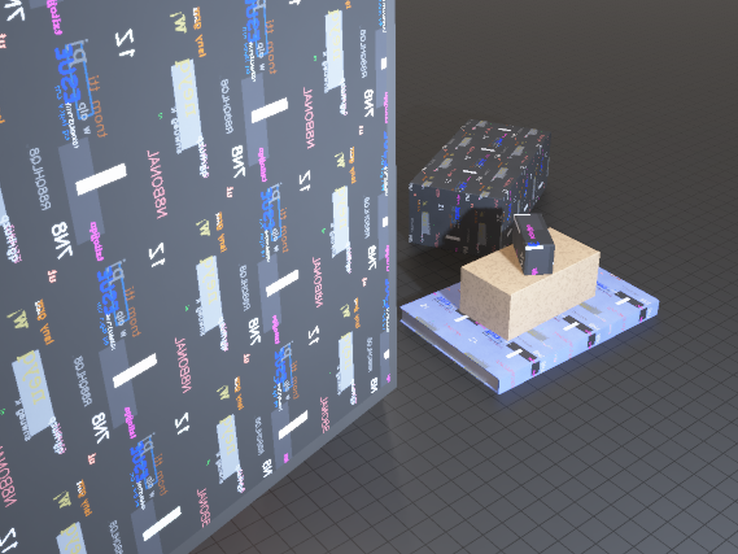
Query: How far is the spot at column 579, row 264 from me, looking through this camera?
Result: 94.4 cm
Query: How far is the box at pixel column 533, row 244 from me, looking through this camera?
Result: 90.7 cm
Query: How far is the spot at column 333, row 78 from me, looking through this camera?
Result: 52.8 cm
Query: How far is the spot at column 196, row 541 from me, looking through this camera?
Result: 56.6 cm
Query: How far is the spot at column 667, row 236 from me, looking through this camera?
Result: 112.9 cm
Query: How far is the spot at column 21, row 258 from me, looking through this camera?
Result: 41.0 cm
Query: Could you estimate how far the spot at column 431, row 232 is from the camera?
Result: 110.8 cm
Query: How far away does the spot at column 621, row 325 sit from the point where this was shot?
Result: 95.6 cm
